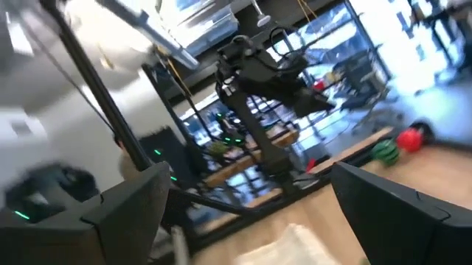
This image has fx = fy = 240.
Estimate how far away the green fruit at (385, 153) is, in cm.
63.7
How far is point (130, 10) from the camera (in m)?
2.25
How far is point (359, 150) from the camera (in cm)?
76.4
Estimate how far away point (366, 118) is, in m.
3.60
